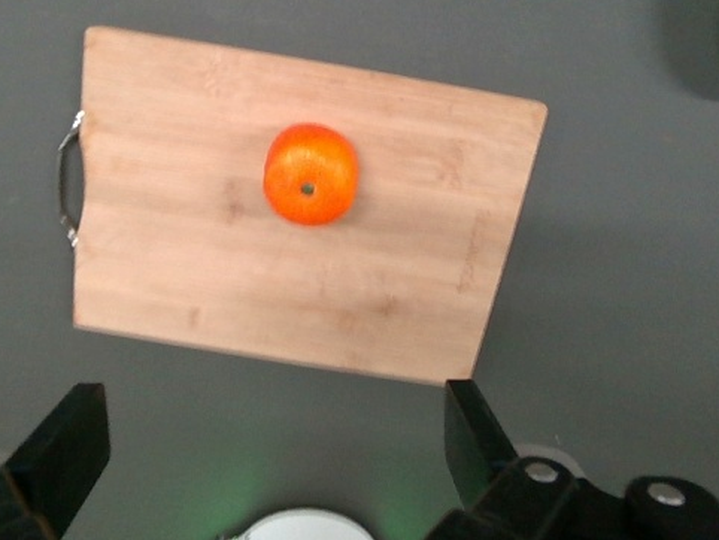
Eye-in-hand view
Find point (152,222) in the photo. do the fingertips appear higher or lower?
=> The fingertips are lower in the photo.
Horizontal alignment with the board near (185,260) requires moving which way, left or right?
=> In this image, the board near (185,260) sits on the gripper's left.
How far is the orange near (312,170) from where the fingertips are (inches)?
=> The orange near (312,170) lies roughly 8.7 inches from the fingertips.
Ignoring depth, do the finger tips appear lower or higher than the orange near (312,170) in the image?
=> The finger tips are lower in the image.
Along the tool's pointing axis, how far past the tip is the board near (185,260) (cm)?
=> Only counting the approach direction, the board near (185,260) is forward of the fingertip plane by 28.8 centimetres.
